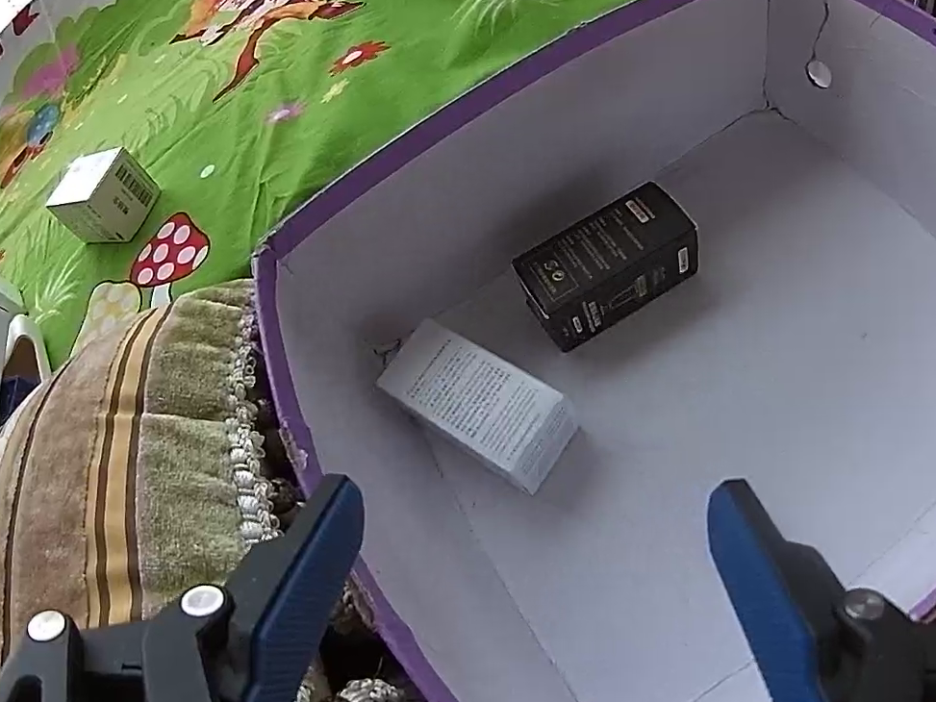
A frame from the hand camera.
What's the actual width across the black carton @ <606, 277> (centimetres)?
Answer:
5.2 cm
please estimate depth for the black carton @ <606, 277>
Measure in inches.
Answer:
10.5 in
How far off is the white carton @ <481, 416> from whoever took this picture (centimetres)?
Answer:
25.0 cm
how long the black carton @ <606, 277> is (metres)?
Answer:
0.087 m
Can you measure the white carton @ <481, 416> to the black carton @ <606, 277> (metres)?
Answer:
0.083 m
